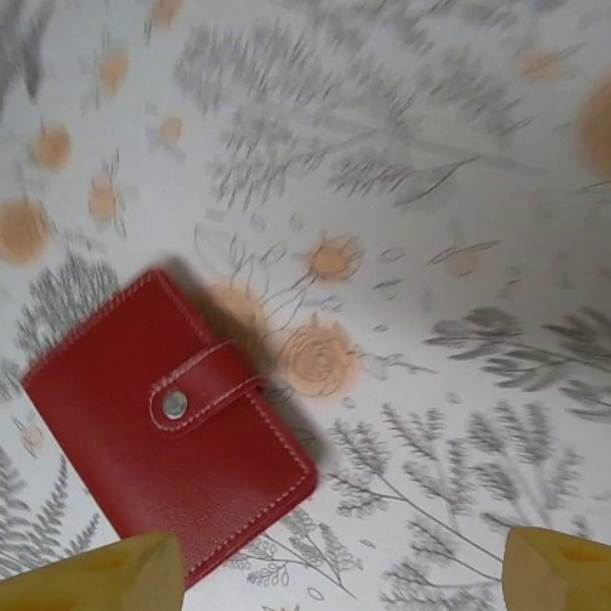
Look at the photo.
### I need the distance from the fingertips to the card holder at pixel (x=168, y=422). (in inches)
4.8

